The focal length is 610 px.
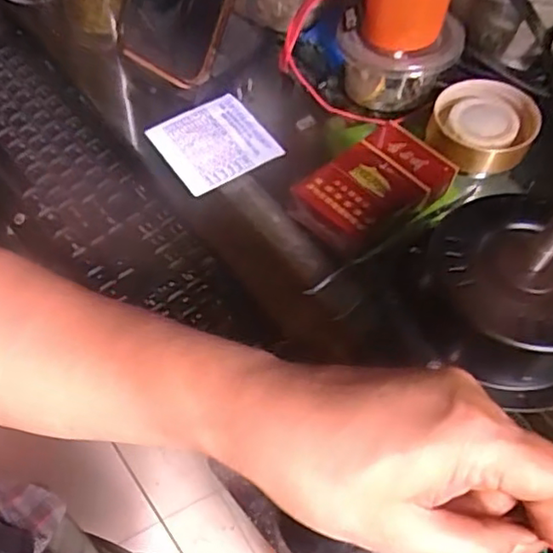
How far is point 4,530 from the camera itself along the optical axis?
43.4 centimetres

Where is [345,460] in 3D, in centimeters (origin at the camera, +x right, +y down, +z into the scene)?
(2.6, 7.3, 23.9)

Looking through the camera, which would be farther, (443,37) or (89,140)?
(89,140)

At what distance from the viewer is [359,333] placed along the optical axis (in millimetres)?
355

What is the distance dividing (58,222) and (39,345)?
24.3cm

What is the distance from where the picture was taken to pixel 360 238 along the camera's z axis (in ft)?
1.276

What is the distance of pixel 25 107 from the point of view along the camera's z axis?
23.95 inches

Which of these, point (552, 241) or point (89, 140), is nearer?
point (552, 241)

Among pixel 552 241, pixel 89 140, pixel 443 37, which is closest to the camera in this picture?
pixel 552 241

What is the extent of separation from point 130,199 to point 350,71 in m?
0.209

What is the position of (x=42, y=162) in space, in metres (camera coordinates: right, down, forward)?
(-0.225, -0.105, 0.570)

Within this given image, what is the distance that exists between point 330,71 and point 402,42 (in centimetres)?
5.3

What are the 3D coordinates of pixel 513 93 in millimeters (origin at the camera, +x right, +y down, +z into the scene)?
(147, -114, 453)

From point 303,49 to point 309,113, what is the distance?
44mm

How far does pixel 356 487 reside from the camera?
237 mm

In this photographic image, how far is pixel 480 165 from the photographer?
43.1 centimetres

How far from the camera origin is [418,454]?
9.21 inches

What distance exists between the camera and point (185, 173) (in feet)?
1.404

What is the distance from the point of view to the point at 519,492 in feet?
0.811

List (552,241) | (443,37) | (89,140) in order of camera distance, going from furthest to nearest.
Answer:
1. (89,140)
2. (443,37)
3. (552,241)

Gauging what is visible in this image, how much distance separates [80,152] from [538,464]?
47.8 centimetres
